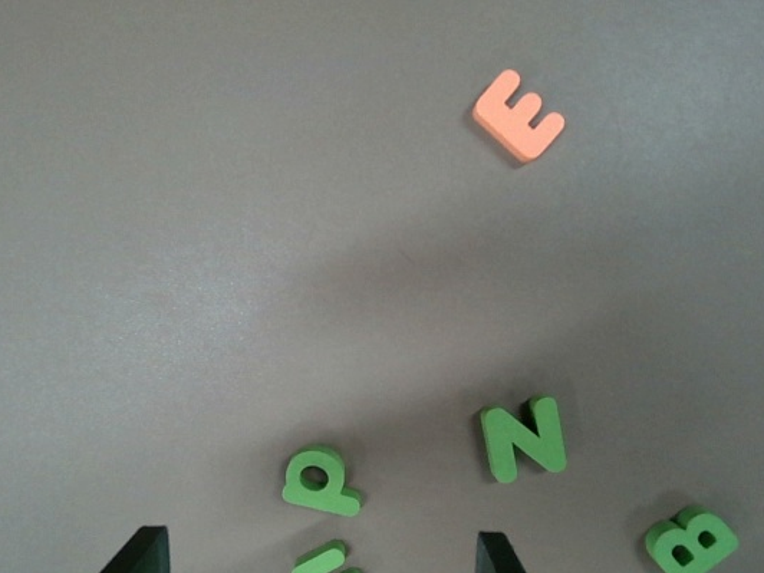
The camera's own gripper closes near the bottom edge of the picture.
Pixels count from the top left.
The forward distance from the fingertips along the gripper's axis to the small green letter seen at 687,546 is 6.2 cm.
Measured against the claw, the green foam letter seen at 507,434 lies right.
Seen from the wrist camera, the small green letter seen at 687,546 is offset from the fingertips by 14.6 cm right.
The along-axis distance from the fingertips to the green foam letter seen at 507,434 works out to 6.2 cm.
The up/down offset of the green foam letter seen at 507,434 from the tool axis, in the gripper's own frame, is 2.3 cm up.
